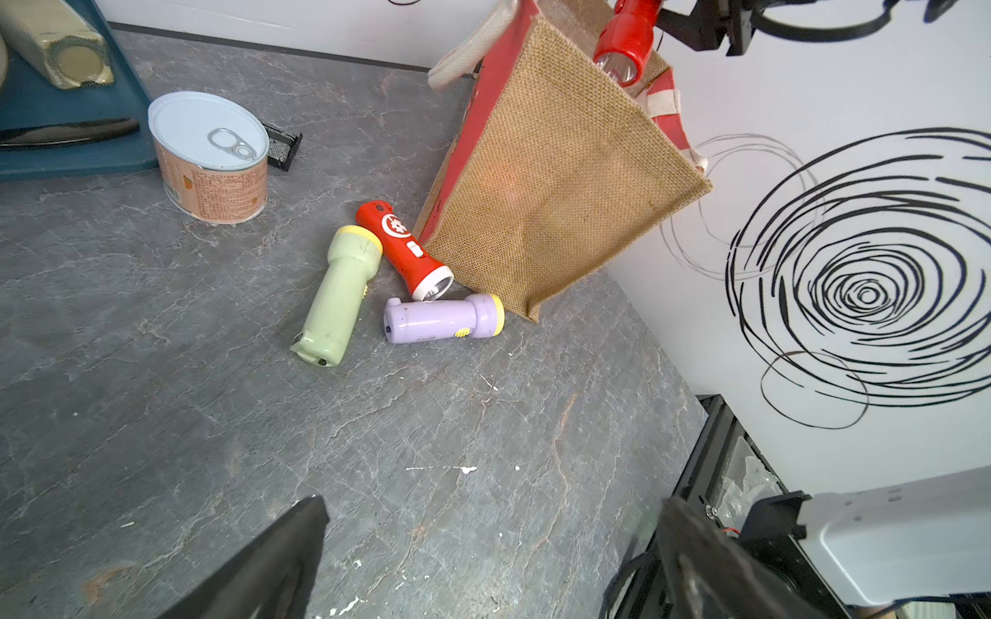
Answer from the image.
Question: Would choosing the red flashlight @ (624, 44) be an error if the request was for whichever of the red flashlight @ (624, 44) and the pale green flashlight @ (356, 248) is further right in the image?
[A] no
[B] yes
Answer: A

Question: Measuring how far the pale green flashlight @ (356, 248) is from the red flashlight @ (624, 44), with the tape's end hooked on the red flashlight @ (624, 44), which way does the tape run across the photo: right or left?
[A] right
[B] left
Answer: B

